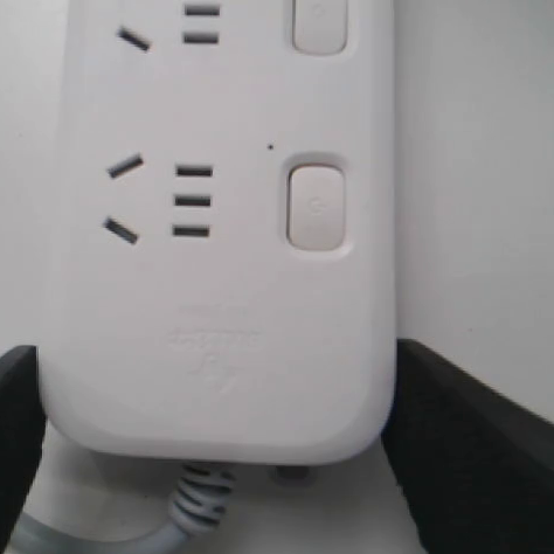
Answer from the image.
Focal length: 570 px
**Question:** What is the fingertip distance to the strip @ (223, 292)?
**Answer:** Distance is 2.6 cm.

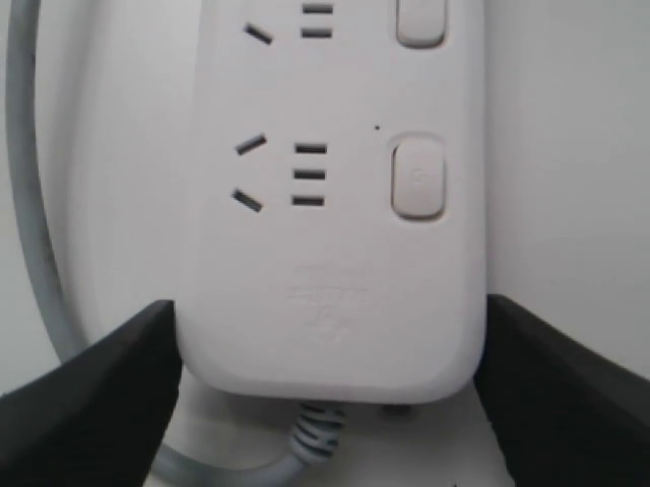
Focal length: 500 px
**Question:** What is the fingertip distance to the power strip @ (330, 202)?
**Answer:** Distance is 3.7 cm.

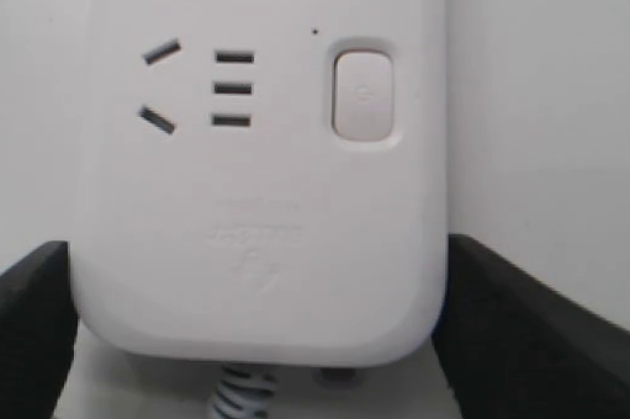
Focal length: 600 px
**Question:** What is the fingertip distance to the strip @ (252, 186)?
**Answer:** Distance is 2.6 cm.

